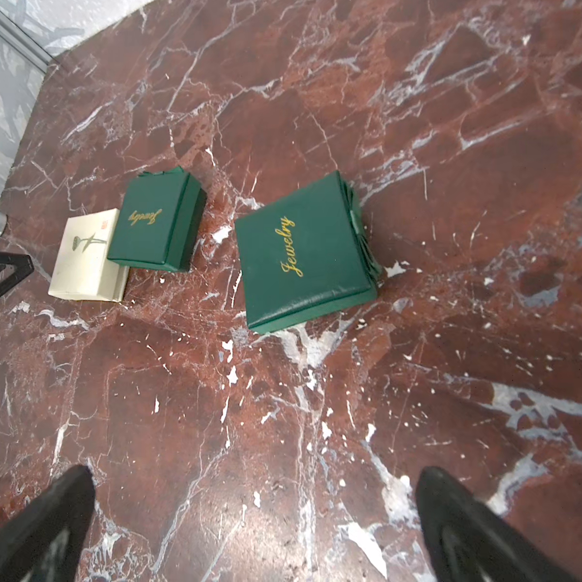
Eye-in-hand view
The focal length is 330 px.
The smaller green box at (164, 199), left or right of the fingertips, and how much? A rough figure will do.

Left: 0.09 metres.

What's the forward offset of the smaller green box at (164, 199) from the fingertips along the tool axis? A rough figure will do.

0.25 metres.

how far up or down should you move the gripper, in its own frame, to line up on the smaller green box at (164, 199)? A rough figure will do.

Up: 0.02 metres.

